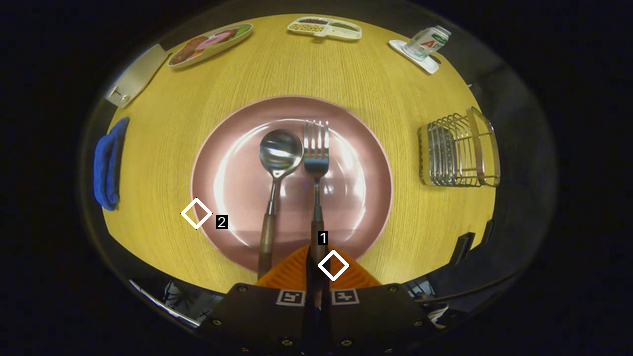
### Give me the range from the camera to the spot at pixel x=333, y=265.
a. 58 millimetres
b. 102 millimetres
b

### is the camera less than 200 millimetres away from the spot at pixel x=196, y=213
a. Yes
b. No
a

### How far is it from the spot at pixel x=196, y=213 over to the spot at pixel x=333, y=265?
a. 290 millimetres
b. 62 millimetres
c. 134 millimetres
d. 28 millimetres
c

